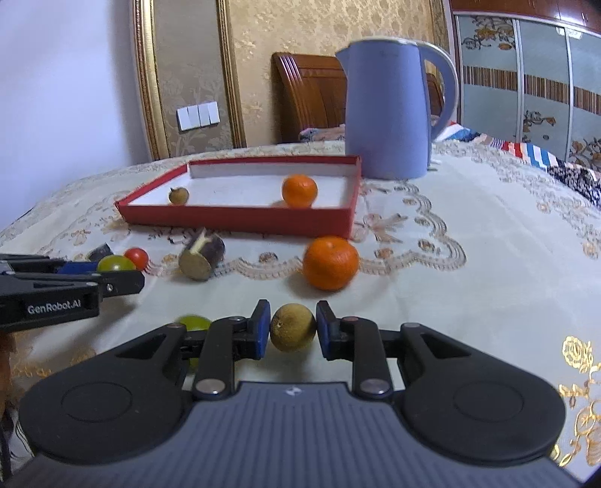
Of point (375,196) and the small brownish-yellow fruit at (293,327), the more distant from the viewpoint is point (375,196).
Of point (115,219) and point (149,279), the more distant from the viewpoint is point (115,219).
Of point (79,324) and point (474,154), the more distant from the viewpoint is point (474,154).
